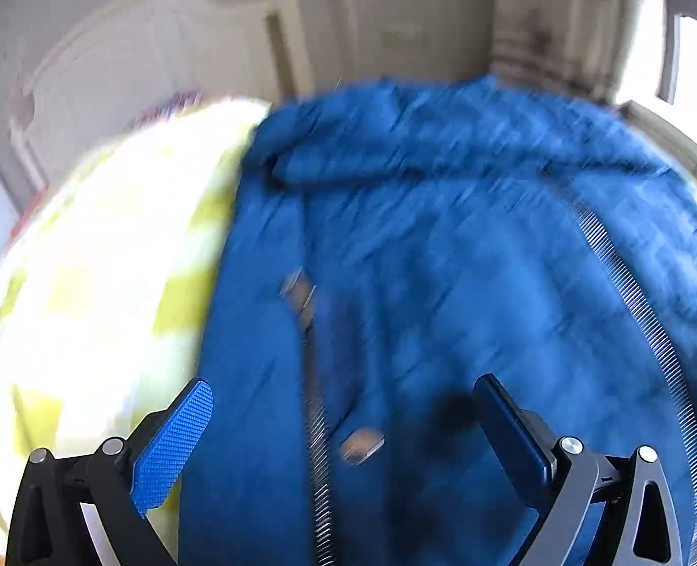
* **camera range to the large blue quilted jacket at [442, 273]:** 159 millimeters
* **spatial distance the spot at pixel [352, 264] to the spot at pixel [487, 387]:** 102 millimeters
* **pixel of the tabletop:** not in view
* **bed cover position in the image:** [104, 288]
